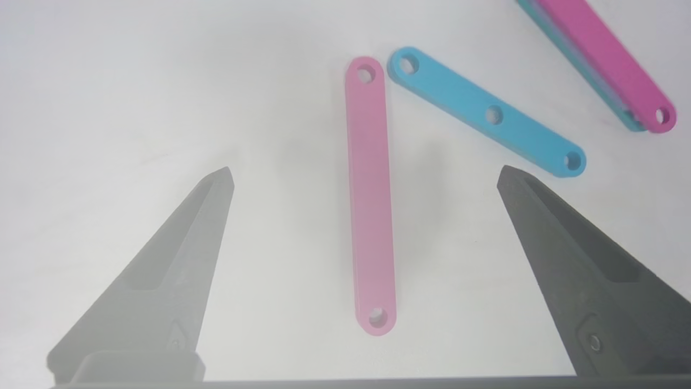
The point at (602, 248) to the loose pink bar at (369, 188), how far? 9.2 cm
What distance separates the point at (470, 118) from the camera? 17.3 cm
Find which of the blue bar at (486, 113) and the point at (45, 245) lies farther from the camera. The blue bar at (486, 113)
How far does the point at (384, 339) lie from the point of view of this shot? 16.5 cm
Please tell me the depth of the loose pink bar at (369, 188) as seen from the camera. 16.1 cm
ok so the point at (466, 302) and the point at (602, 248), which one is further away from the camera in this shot The point at (466, 302)
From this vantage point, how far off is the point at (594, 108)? 19.6 cm
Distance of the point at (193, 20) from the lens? 15.8 cm
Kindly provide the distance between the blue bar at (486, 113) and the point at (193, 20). 14.8 cm
